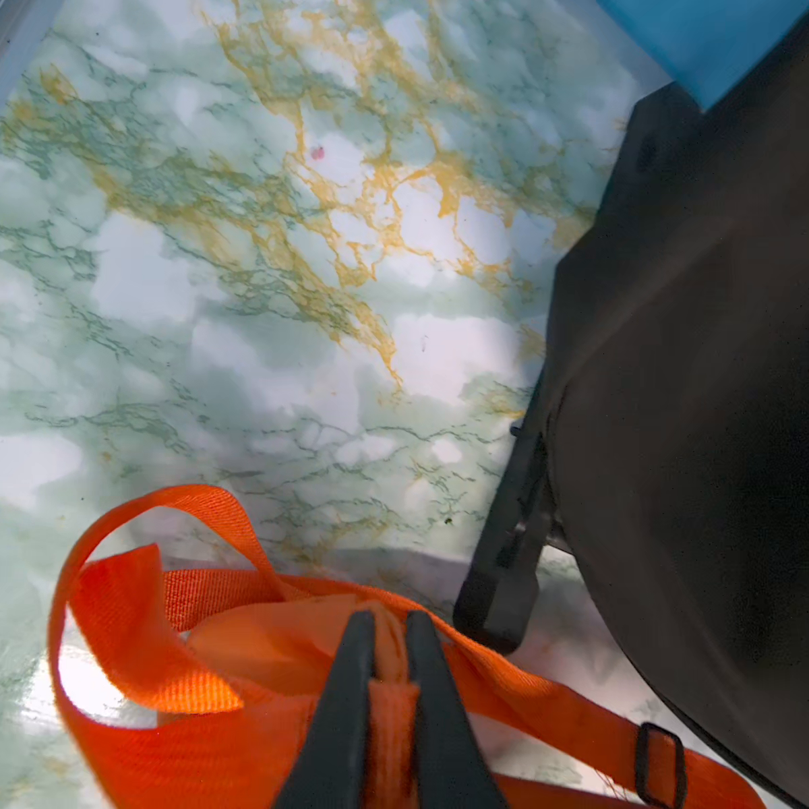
How far off are the gripper fingertips from the orange webbing strap at pixel <201, 504>?
Approx. 125 millimetres.
